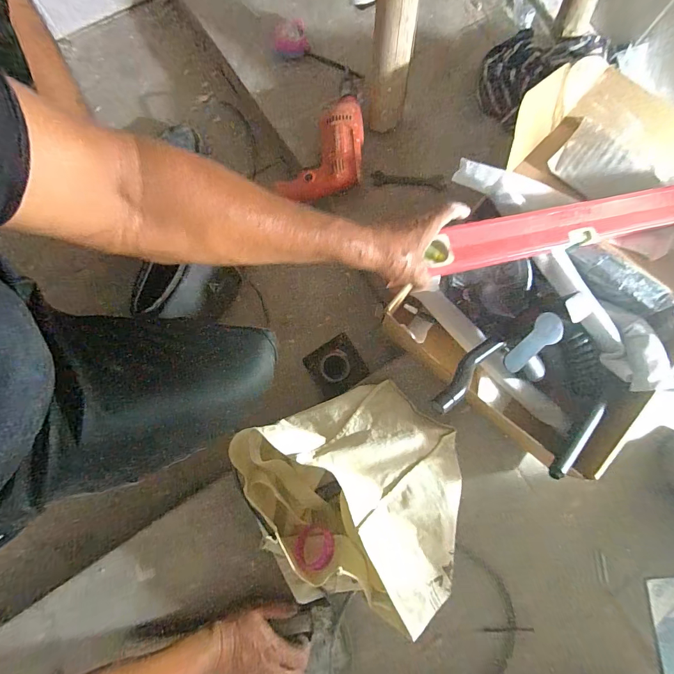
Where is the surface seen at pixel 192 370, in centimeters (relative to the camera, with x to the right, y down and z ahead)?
(-19.7, 4.6, 48.8)

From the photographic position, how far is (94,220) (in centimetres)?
26.3

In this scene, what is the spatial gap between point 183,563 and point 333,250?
529mm

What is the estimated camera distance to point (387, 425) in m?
0.564

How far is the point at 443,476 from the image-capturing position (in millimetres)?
544

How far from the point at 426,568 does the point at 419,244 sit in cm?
42.3

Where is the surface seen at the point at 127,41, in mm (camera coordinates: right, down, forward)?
(-461, -650, 789)

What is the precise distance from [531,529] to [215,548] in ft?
1.672

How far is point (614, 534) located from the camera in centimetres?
56.6

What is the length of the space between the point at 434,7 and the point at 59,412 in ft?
3.322

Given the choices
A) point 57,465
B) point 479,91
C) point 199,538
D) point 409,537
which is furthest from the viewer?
point 479,91

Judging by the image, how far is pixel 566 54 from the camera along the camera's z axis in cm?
66.3

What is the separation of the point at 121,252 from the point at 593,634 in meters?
0.824

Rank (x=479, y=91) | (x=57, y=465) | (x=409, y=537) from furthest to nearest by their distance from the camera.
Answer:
(x=479, y=91) → (x=409, y=537) → (x=57, y=465)

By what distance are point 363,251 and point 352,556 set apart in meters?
0.417

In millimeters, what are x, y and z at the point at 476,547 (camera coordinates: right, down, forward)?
(229, 344, 586)

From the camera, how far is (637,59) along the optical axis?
2.360ft

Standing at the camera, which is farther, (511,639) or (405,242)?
(511,639)

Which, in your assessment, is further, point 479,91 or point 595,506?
point 479,91

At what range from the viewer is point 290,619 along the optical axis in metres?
0.525

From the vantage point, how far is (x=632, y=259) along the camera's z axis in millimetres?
531

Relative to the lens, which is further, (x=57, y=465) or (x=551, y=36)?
(x=551, y=36)

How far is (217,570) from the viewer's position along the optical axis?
54.8 centimetres
